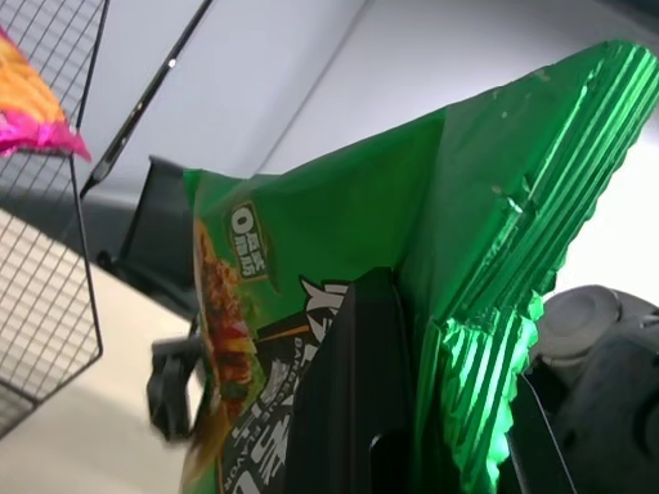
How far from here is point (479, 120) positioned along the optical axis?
82 mm

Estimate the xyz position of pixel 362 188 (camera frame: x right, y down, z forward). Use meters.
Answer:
(0.007, -0.012, 0.104)

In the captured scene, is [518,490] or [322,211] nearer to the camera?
[518,490]

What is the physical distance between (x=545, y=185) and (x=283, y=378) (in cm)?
8.9

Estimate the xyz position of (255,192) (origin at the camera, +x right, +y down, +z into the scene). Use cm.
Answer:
(-2.0, -1.5, 13.6)

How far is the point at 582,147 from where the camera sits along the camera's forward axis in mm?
63

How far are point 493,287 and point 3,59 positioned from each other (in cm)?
37.2

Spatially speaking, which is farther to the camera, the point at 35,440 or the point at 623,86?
the point at 35,440

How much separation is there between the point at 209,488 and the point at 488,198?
134 mm

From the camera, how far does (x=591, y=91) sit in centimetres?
6.3

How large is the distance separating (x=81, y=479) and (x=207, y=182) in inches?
12.94

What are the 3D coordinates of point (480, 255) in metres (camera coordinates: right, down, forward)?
(0.019, 0.001, 0.063)

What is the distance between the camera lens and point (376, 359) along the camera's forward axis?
7.0 centimetres

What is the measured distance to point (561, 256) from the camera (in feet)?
0.21

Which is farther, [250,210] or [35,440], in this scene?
[35,440]

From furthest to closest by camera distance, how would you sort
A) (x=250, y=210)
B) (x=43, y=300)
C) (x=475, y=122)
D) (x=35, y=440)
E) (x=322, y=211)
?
1. (x=43, y=300)
2. (x=35, y=440)
3. (x=250, y=210)
4. (x=322, y=211)
5. (x=475, y=122)

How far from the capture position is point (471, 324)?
0.212 feet

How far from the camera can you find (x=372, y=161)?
0.10 metres

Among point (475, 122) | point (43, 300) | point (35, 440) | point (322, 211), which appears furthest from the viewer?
point (43, 300)

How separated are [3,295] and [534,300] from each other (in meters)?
0.61

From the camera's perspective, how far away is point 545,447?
0.06m

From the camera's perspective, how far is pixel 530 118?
0.07 meters
